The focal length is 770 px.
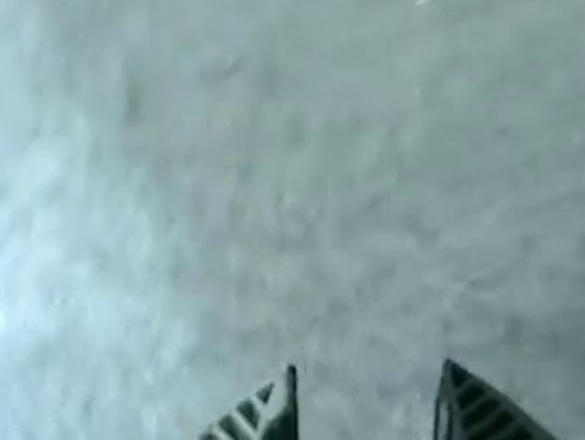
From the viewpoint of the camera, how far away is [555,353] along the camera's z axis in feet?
0.84

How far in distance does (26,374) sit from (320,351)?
4.30 inches

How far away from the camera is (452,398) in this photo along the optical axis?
0.400 feet

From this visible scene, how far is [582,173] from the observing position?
0.28 metres

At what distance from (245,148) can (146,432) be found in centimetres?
11.6

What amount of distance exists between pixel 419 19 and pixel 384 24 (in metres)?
0.01

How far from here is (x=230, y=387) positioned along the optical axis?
275 mm

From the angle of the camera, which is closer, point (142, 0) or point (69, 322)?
point (69, 322)

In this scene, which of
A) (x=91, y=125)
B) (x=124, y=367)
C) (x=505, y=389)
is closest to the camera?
(x=505, y=389)

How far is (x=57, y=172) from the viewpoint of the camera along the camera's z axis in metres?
0.33

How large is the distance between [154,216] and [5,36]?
0.12 m

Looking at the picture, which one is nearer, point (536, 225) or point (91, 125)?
point (536, 225)

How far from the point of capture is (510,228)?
0.916ft

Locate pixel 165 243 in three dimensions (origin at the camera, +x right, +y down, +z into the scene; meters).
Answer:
(-0.049, 0.010, 0.304)

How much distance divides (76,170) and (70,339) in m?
0.07

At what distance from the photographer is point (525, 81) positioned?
30.4 centimetres

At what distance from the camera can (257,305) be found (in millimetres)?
286

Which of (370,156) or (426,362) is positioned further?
(370,156)

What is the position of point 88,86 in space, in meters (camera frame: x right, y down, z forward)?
(-0.084, -0.055, 0.342)

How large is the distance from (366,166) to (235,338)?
3.27 inches

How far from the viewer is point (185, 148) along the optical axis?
320 millimetres

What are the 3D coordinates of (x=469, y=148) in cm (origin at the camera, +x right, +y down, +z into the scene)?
(6.8, -2.8, 29.6)

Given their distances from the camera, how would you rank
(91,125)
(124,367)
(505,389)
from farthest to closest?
(91,125)
(124,367)
(505,389)
